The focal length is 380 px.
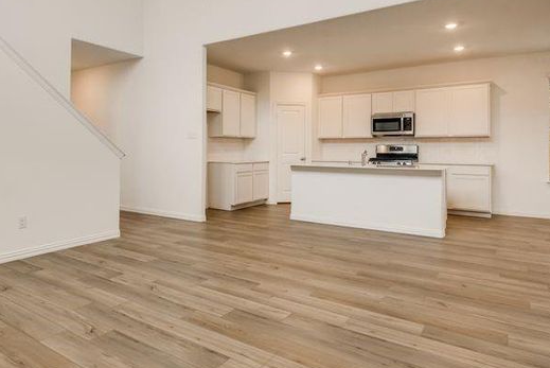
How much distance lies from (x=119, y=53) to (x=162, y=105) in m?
1.08

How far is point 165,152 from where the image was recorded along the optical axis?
5.81 meters

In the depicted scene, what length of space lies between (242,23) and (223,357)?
442cm

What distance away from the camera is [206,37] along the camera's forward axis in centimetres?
534

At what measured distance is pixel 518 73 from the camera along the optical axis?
676 cm

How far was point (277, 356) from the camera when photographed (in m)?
1.99

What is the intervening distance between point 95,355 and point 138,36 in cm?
531

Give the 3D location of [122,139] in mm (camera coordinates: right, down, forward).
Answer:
(-2705, -788, 6210)

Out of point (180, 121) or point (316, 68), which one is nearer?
point (180, 121)

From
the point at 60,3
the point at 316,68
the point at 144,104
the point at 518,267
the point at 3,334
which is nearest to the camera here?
the point at 3,334

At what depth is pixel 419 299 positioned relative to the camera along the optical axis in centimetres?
289

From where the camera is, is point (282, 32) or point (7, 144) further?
point (282, 32)

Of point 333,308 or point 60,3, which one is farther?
point 60,3

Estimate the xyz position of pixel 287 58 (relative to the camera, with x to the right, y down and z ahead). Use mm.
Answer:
(170, -2210, 6537)

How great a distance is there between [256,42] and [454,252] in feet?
12.1

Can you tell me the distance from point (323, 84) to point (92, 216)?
19.2 ft

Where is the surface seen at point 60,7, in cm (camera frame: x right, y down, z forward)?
(-292, -239, 455)

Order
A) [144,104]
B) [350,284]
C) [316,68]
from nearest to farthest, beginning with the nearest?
[350,284], [144,104], [316,68]

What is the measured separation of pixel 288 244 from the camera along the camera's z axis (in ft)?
14.2

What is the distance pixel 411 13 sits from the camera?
4.48 metres

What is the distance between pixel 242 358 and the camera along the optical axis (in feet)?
6.37

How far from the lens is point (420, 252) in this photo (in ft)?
13.8

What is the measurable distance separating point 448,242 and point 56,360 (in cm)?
425
